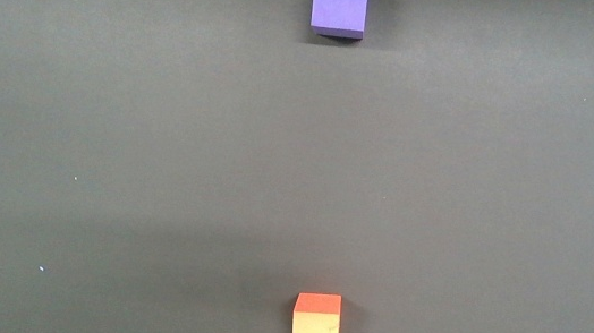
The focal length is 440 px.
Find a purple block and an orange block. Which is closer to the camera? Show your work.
Purple block: pixel (341, 3), depth ≈ 49.5 cm
Orange block: pixel (316, 326), depth ≈ 57.7 cm
Comparison: 49.5 < 57.7
Closer to the camera: purple block
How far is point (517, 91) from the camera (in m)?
0.564
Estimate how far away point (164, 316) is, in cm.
64.8
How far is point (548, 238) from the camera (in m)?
0.603
